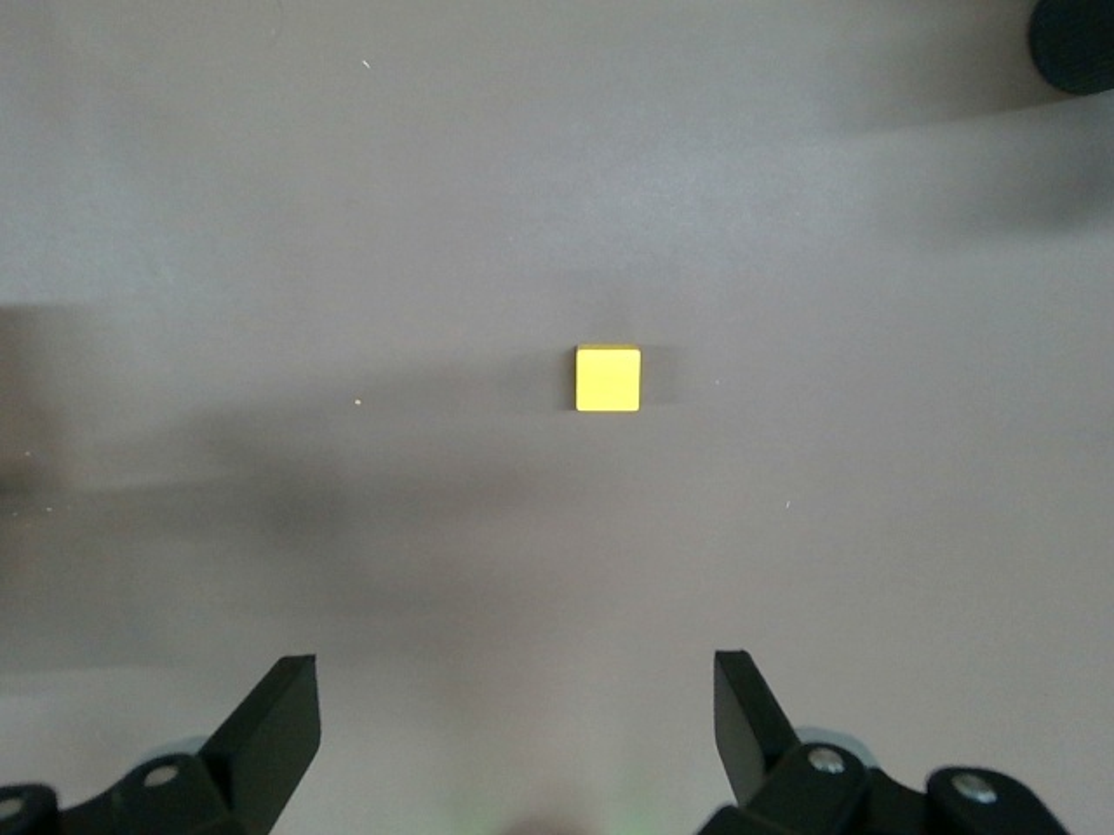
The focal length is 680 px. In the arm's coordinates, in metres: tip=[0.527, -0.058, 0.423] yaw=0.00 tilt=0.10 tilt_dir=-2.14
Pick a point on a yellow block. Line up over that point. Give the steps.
Yellow block: pixel (610, 369)
Where the gripper would land: (570, 390)
Error right in the picture: about 0.033 m
Error up in the picture: about 0.024 m
Picture right, in the arm's axes = (cos(yaw), sin(yaw)) = (cos(0.00), sin(0.00)) = (1.000, 0.000)
Picture up, in the arm's axes = (-sin(yaw), cos(yaw)) = (0.000, 1.000)
Move = error right * picture right + error up * picture up = 0.033 * (1.000, 0.000) + 0.024 * (0.000, 1.000) = (0.033, 0.024) m
Goal = tip + move = (0.527, -0.058) + (0.033, 0.024) = (0.560, -0.034) m
Length of the move = sqrt(0.033^2 + 0.024^2) = 0.041 m
Already lined up (within 0.02 m)? 0.041 >= 0.02, so no
